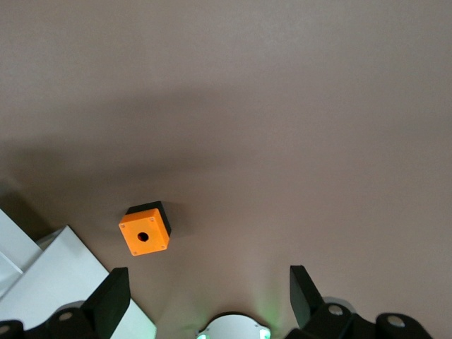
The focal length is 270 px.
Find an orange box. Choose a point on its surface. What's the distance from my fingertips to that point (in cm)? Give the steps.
Where the fingertips would meet: at (209, 270), depth: about 16.4 cm
Orange box: at (145, 227), depth: about 51.5 cm
Ahead = object depth - fingertip depth = 51.5 - 16.4 = 35.1 cm
Right of the fingertips: about -14.5 cm
Down from the fingertips: about 4.8 cm
Total distance = sqrt(ahead^2 + right^2 + down^2) = sqrt(35.1^2 + (-14.5)^2 + 4.8^2) = 38.3 cm
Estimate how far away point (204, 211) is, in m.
0.576
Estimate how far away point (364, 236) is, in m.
0.608
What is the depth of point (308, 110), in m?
0.499
